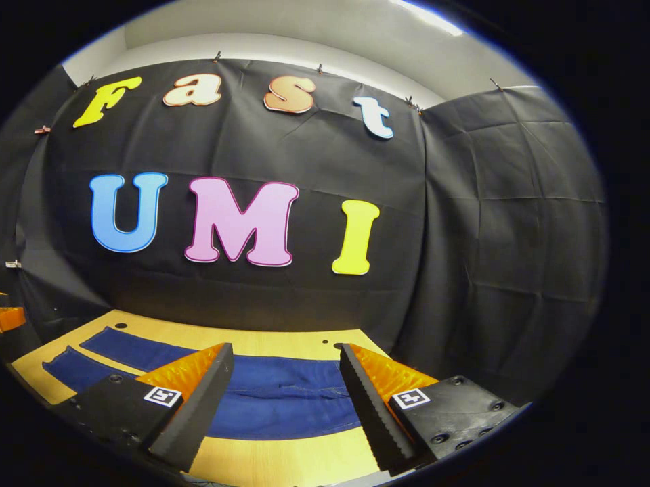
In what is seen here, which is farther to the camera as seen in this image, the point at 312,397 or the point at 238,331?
the point at 238,331

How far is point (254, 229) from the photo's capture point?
674 millimetres

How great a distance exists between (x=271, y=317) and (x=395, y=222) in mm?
659

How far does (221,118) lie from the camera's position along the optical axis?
23.70 inches

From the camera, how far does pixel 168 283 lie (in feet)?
2.037

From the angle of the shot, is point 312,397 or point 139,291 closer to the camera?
point 312,397

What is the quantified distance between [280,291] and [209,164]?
0.573m

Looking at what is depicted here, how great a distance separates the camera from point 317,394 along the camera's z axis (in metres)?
0.397

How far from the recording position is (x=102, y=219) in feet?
1.605

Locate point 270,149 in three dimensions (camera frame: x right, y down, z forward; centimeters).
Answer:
(-17.6, -37.6, 67.4)

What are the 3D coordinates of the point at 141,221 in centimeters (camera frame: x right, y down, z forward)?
(-64.2, -9.7, 56.3)

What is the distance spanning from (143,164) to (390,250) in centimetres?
106.4

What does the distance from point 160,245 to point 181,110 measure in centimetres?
61.8

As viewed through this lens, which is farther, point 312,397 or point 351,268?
point 351,268

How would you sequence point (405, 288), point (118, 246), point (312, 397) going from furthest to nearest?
1. point (405, 288)
2. point (118, 246)
3. point (312, 397)

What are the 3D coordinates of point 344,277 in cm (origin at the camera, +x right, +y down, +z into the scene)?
(7.7, 14.8, 82.6)

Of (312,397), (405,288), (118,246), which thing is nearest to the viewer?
(312,397)

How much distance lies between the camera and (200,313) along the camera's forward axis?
674 millimetres

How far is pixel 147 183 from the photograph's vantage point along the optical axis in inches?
21.81

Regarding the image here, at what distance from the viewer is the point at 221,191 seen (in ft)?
2.040

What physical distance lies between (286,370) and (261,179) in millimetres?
678

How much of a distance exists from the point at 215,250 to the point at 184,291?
22.7 cm

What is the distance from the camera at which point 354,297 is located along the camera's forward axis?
0.861 meters
